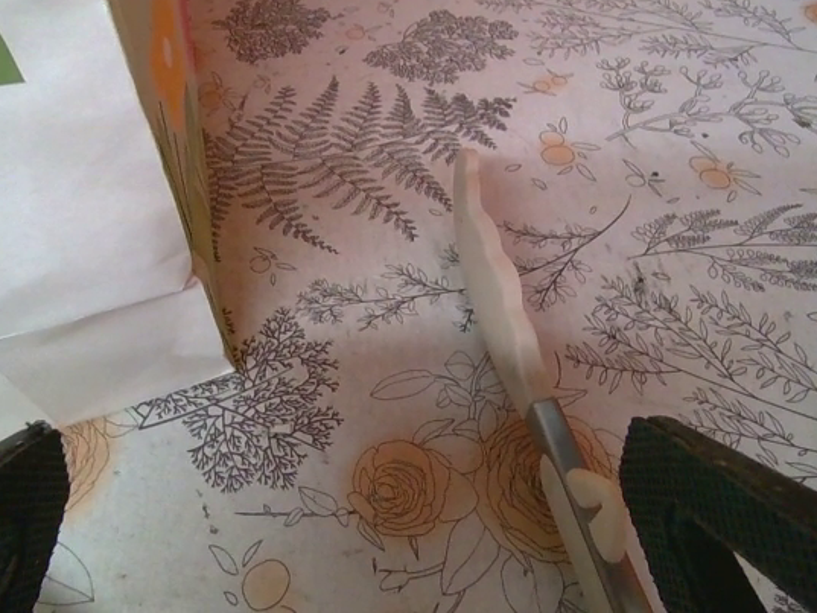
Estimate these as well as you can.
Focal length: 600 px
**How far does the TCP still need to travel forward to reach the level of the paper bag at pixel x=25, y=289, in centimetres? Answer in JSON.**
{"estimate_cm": 4.1}

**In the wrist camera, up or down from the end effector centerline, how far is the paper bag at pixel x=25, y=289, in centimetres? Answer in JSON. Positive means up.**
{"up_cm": 0.6}

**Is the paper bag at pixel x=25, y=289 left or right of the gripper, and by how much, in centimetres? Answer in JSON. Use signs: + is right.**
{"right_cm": -7.1}

